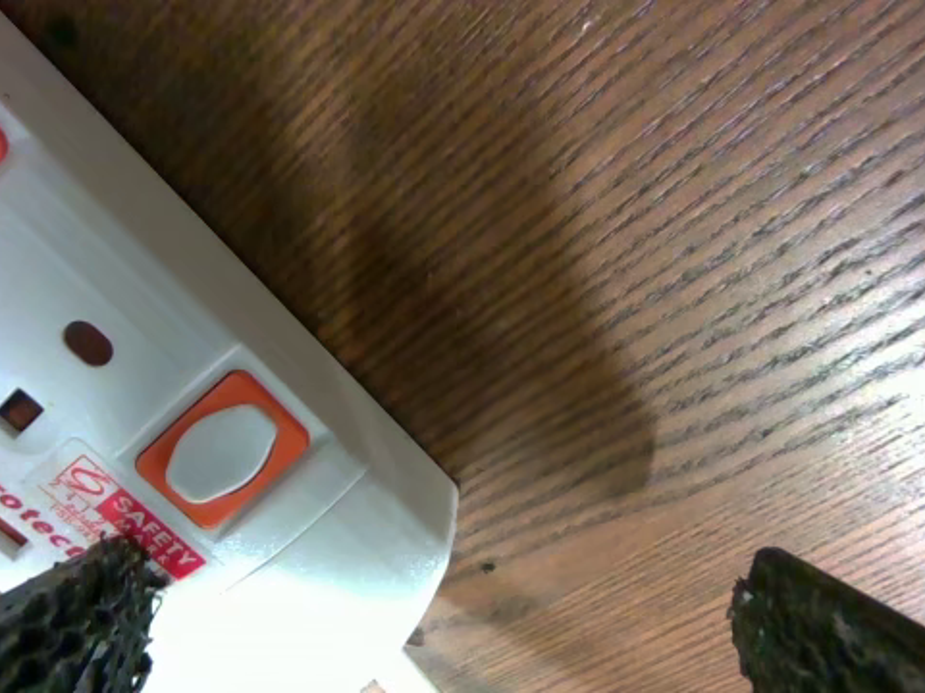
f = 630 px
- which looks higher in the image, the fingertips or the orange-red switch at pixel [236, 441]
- The orange-red switch at pixel [236, 441] is higher in the image.
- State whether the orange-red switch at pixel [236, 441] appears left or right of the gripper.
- Pretty sure it's left.
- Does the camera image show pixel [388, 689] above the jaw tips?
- No.
